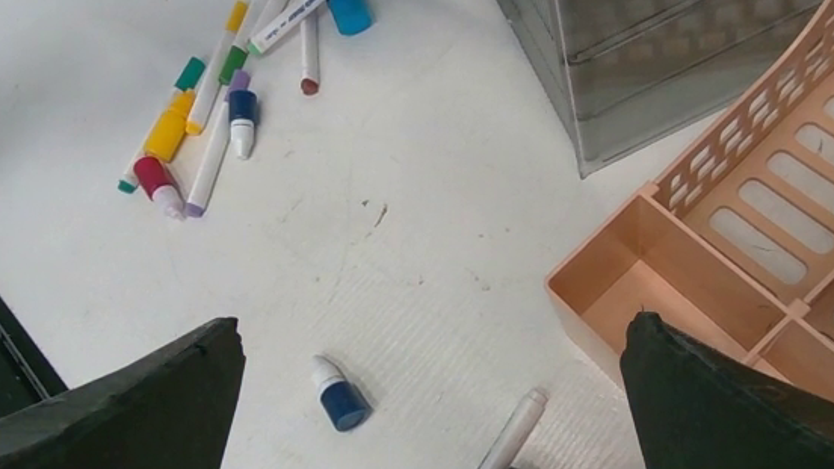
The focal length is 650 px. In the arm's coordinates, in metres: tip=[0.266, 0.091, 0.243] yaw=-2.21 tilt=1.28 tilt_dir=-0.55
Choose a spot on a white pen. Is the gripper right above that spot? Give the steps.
White pen: pixel (514, 433)
Where the gripper would land: (554, 441)
Offset right in the picture ≈ -0.021 m
Offset up in the picture ≈ 0.004 m
Picture right, in the arm's axes = (cos(yaw), sin(yaw)) = (cos(-2.21), sin(-2.21)) = (-0.597, -0.803)
Picture up, in the arm's axes = (-sin(yaw), cos(yaw)) = (0.803, -0.597)
Move = offset right × picture right + offset up × picture up = -0.021 × (-0.597, -0.803) + 0.004 × (0.803, -0.597) = (0.016, 0.014) m
Goal = tip + move = (0.266, 0.091) + (0.016, 0.014) = (0.282, 0.105) m
Distance to move = √(0.016² + 0.014²) = 0.021 m
Lined up (within 0.02 m)? 0.021 ≥ 0.02, so no
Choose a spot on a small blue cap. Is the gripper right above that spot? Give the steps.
Small blue cap: pixel (349, 9)
Where the gripper would land: (554, 441)
Offset right in the picture ≈ -0.128 m
Offset up in the picture ≈ 0.315 m
Picture right, in the arm's axes = (cos(yaw), sin(yaw)) = (cos(-2.21), sin(-2.21)) = (-0.597, -0.803)
Picture up, in the arm's axes = (-sin(yaw), cos(yaw)) = (0.803, -0.597)
Move = offset right × picture right + offset up × picture up = -0.128 × (-0.597, -0.803) + 0.315 × (0.803, -0.597) = (0.329, -0.085) m
Goal = tip + move = (0.266, 0.091) + (0.329, -0.085) = (0.595, 0.006) m
Distance to move = √(0.329² + (-0.085)²) = 0.340 m
Lined up (within 0.02 m)? 0.340 ≥ 0.02, so no
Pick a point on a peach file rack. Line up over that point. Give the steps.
Peach file rack: pixel (798, 241)
Where the gripper would land: (554, 441)
Offset right in the picture ≈ 0.140 m
Offset up in the picture ≈ 0.100 m
Picture right, in the arm's axes = (cos(yaw), sin(yaw)) = (cos(-2.21), sin(-2.21)) = (-0.597, -0.803)
Picture up, in the arm's axes = (-sin(yaw), cos(yaw)) = (0.803, -0.597)
Move = offset right × picture right + offset up × picture up = 0.140 × (-0.597, -0.803) + 0.100 × (0.803, -0.597) = (-0.003, -0.172) m
Goal = tip + move = (0.266, 0.091) + (-0.003, -0.172) = (0.263, -0.081) m
Distance to move = √((-0.003)² + (-0.172)²) = 0.172 m
Already lined up (within 0.02 m)? 0.172 ≥ 0.02, so no
